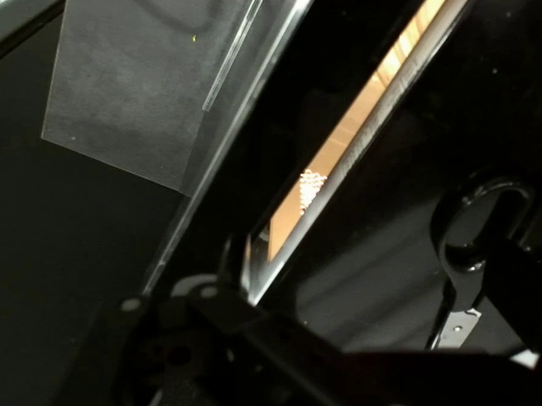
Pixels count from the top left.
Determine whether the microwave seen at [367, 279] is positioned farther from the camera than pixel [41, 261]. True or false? false
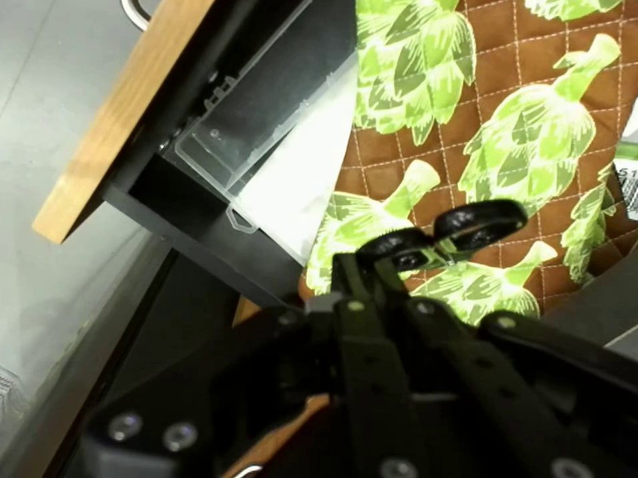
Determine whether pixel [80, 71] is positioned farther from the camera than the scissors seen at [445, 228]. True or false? true
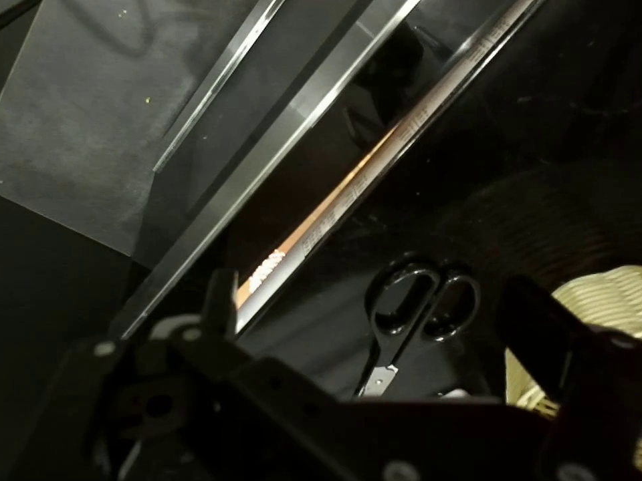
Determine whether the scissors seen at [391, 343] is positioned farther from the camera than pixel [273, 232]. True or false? true
